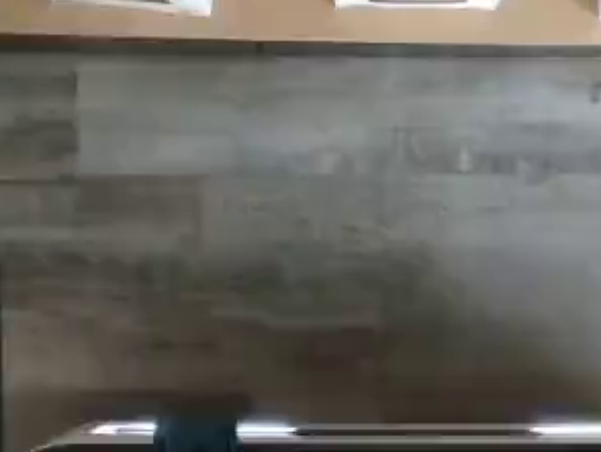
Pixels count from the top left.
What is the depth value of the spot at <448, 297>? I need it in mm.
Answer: That's 980 mm.
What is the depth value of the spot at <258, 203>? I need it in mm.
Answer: That's 991 mm.
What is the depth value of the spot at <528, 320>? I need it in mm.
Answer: That's 977 mm.
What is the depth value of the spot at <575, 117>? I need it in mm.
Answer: That's 982 mm.
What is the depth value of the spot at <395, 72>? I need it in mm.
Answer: That's 990 mm.
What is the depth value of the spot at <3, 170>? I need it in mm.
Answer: That's 1003 mm.
